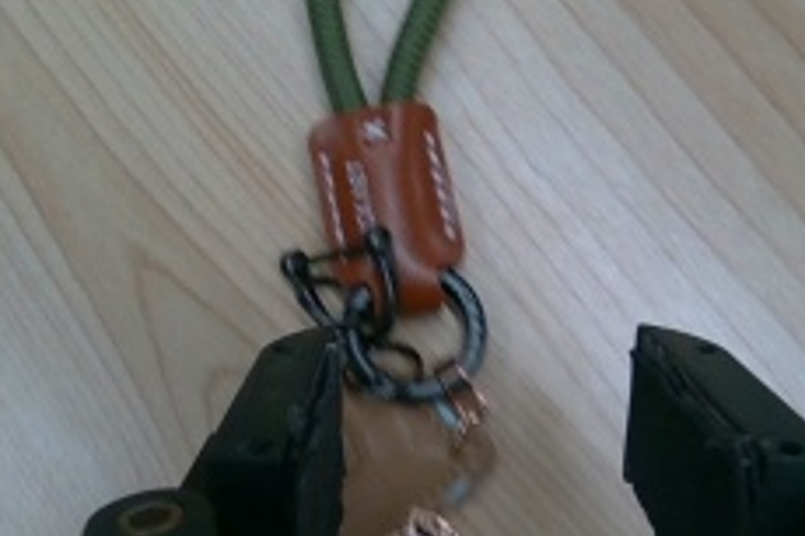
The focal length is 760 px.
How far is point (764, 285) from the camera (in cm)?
14.8
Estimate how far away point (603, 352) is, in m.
0.149
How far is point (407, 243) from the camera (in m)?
0.141
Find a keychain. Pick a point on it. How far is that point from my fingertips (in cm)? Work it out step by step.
Where the fingertips would meet: at (482, 387), depth ~ 11.2 cm
Keychain: at (421, 453), depth ~ 14.6 cm
Ahead = object depth - fingertip depth = 14.6 - 11.2 = 3.4 cm
Right of the fingertips ~ -0.9 cm
Down from the fingertips ~ 1.5 cm
Straight-line distance = sqrt(ahead**2 + right**2 + down**2) = sqrt(3.4**2 + (-0.9)**2 + 1.5**2) = 3.8 cm
